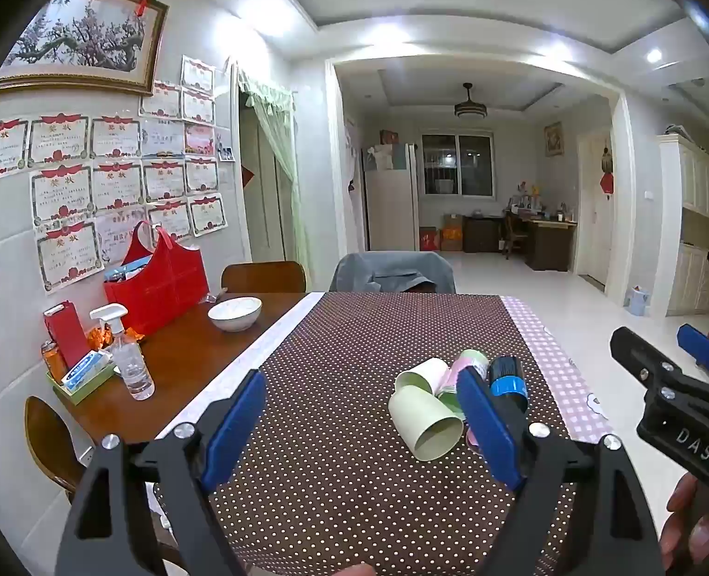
How far does the camera sit from pixel (495, 69)? 1.953 m
Which is nearer in depth, pixel (157, 416) or pixel (260, 119)? pixel (157, 416)
how far away is pixel (575, 182) from pixel (157, 416) 4.788 m
Looking at this photo, what's the depth of pixel (483, 314)? 0.758 m
What's the distance from my viewpoint to pixel (145, 325)? 0.766 m
Which has the lower depth value, pixel (575, 182) or pixel (299, 471)? pixel (299, 471)
